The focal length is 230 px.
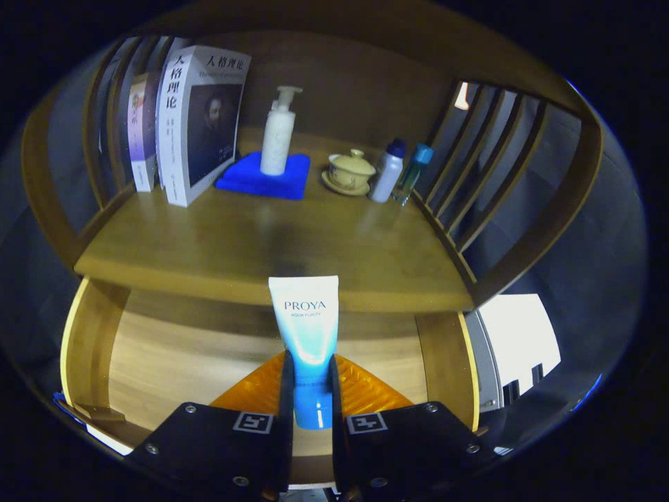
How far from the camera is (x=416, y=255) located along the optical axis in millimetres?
321

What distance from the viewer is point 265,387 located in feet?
0.289

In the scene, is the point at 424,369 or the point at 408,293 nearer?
the point at 408,293

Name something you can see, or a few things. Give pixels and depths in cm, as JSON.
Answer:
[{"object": "folded blue cloth", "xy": [266, 180], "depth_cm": 32.5}, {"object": "white-and-blue cosmetic tube", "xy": [306, 341], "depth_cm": 13.3}, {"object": "white pump bottle", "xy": [279, 136], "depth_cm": 30.0}, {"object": "slatted side rail", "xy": [472, 160], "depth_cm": 30.2}, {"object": "countertop", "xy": [249, 244], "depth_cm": 24.9}, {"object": "open drawer", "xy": [172, 362], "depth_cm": 20.4}]

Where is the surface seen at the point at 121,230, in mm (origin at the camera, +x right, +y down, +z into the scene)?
(-270, -35, 196)

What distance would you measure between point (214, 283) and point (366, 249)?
192 millimetres

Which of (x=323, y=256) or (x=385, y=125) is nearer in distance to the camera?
(x=323, y=256)

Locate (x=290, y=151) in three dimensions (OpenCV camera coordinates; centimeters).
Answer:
(-8.5, -23.5, 42.1)

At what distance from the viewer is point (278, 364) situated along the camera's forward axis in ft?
0.387

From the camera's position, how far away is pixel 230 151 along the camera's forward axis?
33.7cm

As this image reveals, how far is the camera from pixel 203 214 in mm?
262

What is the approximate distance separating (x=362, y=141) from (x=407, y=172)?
0.406 feet

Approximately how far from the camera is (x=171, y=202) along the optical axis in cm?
25.3

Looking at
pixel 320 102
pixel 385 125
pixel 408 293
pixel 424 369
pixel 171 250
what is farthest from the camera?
pixel 385 125

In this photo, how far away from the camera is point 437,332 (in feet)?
1.019

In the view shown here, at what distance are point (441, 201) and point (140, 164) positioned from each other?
50.3 centimetres

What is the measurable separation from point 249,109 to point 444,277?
0.473 meters

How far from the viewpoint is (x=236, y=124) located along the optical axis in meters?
0.311
